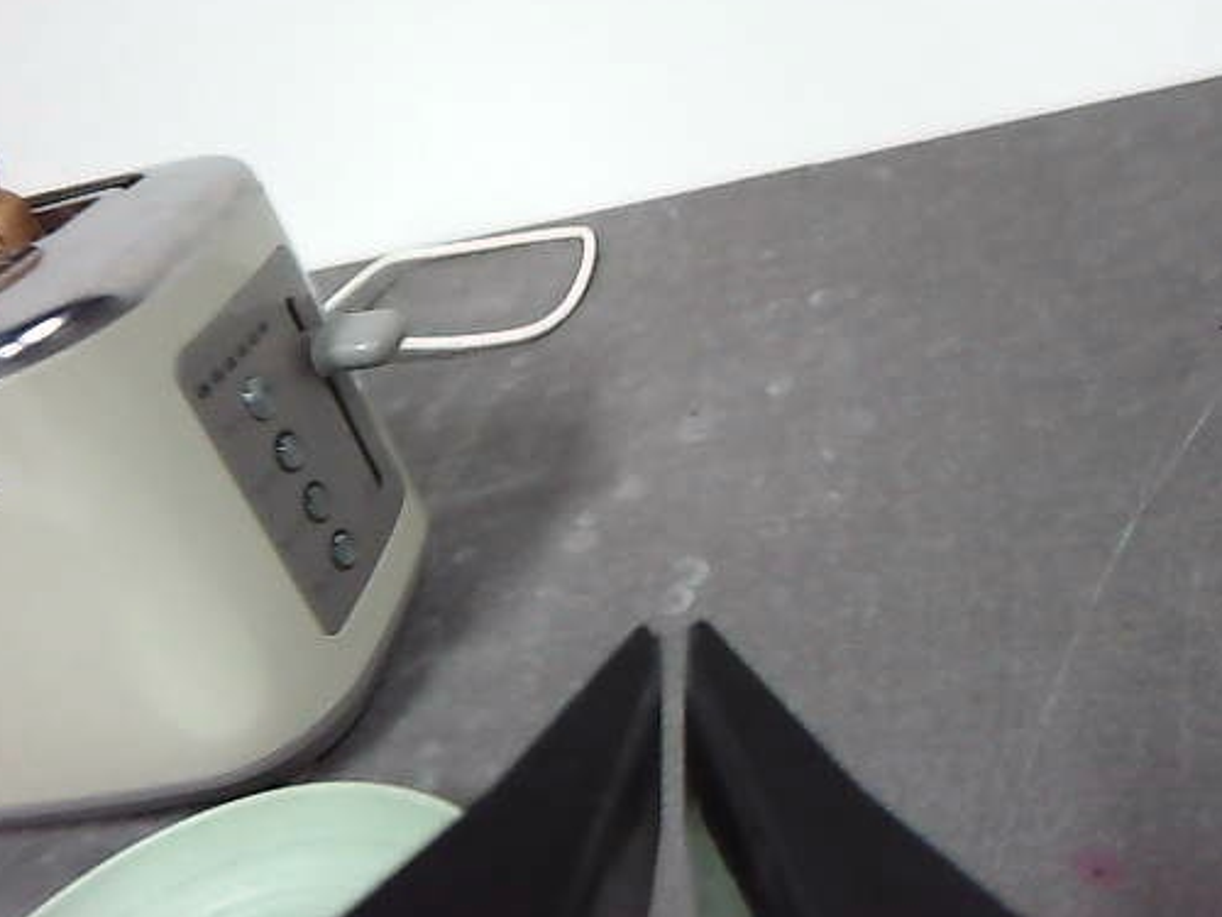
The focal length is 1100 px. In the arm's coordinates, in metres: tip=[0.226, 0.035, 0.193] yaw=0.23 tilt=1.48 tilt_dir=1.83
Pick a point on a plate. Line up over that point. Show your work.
Plate: at (235, 876)
Where the gripper would land: below the picture
Error right in the picture ≈ -0.188 m
Error up in the picture ≈ 0.139 m
Picture right, in the arm's axes = (cos(yaw), sin(yaw)) = (cos(0.23), sin(0.23)) = (0.974, 0.228)
Picture up, in the arm's axes = (-sin(yaw), cos(yaw)) = (-0.228, 0.974)
Move = error right · picture right + error up · picture up = -0.188 · (0.974, 0.228) + 0.139 · (-0.228, 0.974) = (-0.215, 0.093) m
Target = tip + move = (0.226, 0.035) + (-0.215, 0.093) = (0.011, 0.128) m
Length of the move = √((-0.215)² + 0.093²) = 0.234 m
Lined up before the move (within 0.02 m)? 0.234 ≥ 0.02, so no
